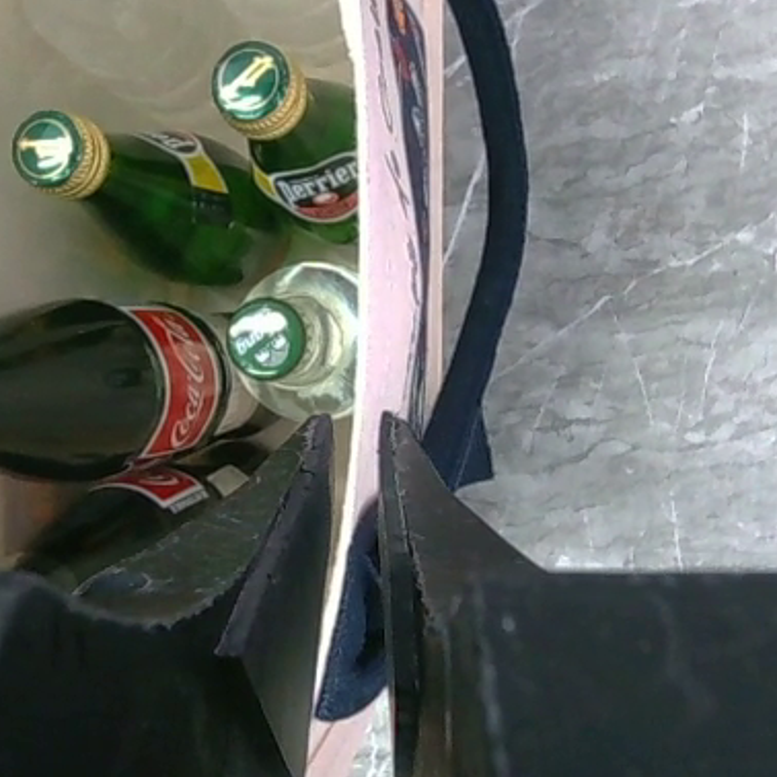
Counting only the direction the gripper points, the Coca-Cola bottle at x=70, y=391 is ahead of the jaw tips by 5.6 centimetres.
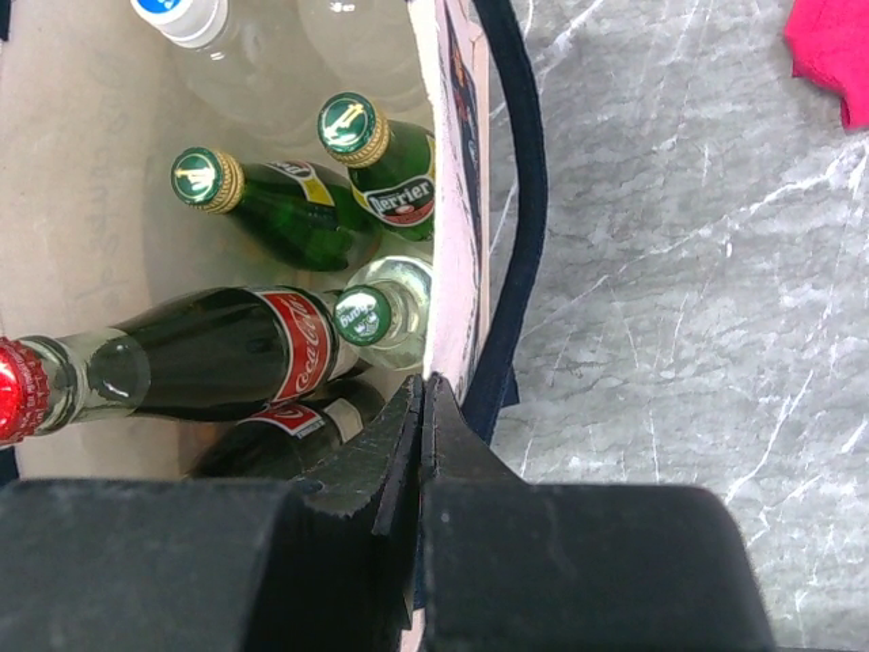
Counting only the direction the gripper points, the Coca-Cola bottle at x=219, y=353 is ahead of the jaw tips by 4.4 centimetres.
